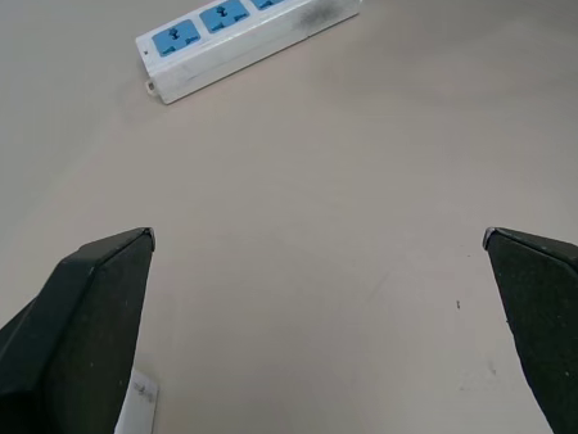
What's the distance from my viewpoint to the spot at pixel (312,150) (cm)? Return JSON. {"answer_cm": 32.6}
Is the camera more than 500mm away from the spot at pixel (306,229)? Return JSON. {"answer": false}
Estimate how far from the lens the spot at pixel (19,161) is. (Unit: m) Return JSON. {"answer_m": 0.385}
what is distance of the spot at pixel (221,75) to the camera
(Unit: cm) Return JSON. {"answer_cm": 38.4}
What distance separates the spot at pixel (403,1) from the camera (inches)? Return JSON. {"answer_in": 15.3}
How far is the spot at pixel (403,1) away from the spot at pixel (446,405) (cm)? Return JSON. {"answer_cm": 29.7}
